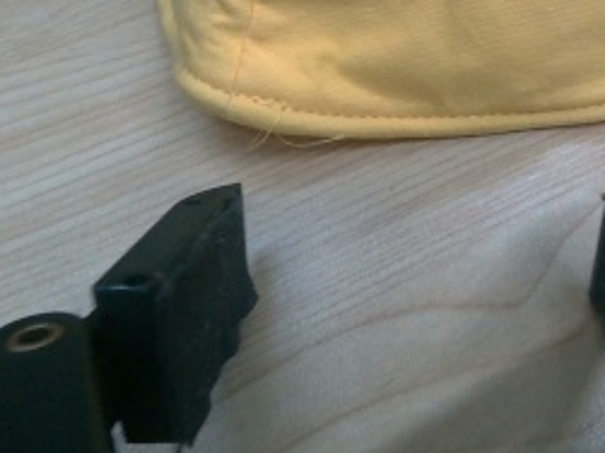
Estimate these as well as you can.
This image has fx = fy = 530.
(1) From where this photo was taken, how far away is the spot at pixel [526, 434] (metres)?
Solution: 0.091
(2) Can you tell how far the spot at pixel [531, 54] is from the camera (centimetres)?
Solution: 10.2
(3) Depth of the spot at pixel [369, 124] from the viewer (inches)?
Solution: 4.4
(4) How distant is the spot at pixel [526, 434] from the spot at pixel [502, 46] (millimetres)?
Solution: 75
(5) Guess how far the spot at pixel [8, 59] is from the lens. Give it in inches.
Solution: 5.7
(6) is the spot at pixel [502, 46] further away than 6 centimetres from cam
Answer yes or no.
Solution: yes
